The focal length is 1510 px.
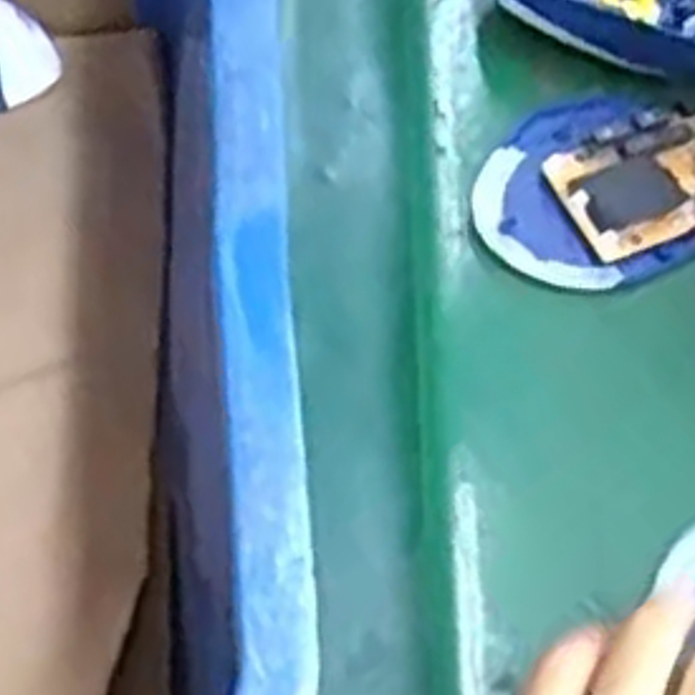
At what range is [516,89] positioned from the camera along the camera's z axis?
556mm

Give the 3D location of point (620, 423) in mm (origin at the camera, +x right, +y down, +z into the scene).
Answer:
(87, 24, 494)

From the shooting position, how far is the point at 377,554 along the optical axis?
457 mm

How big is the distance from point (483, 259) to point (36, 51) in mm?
313

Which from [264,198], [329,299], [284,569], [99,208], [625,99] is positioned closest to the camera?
[284,569]

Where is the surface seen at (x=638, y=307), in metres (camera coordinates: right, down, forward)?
(0.096, -0.013, 0.515)

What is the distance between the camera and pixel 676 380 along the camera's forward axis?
1.656 feet

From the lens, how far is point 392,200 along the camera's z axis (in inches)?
20.67

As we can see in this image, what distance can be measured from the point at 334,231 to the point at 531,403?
3.42 inches

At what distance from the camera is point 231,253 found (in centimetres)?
42.9

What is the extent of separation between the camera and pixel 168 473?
1.967 feet

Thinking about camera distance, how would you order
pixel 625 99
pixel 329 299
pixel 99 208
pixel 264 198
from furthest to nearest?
1. pixel 99 208
2. pixel 625 99
3. pixel 329 299
4. pixel 264 198

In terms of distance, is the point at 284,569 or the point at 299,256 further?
the point at 299,256

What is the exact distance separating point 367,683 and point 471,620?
0.037m

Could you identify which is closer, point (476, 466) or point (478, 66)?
point (476, 466)

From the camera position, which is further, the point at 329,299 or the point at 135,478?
the point at 135,478

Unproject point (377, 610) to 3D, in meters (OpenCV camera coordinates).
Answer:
(0.009, 0.078, 0.448)

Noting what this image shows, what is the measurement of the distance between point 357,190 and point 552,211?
0.219 feet

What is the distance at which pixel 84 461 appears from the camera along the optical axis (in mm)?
602

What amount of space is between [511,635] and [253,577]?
104 mm

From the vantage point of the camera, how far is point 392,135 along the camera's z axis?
0.542 metres

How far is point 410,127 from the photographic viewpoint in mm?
544
